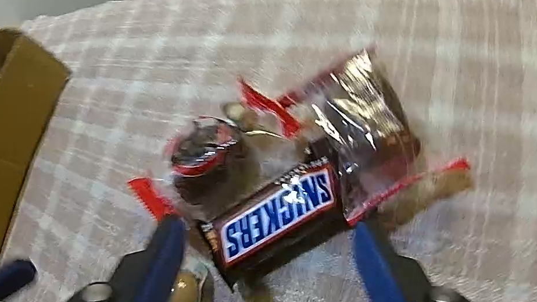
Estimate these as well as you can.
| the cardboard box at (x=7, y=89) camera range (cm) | 23.3 |
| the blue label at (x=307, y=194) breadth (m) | 0.016 |
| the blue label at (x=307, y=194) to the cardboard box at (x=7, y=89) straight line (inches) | 9.8 |
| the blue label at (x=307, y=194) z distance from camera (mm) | 147 |
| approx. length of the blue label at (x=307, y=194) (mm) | 54 |
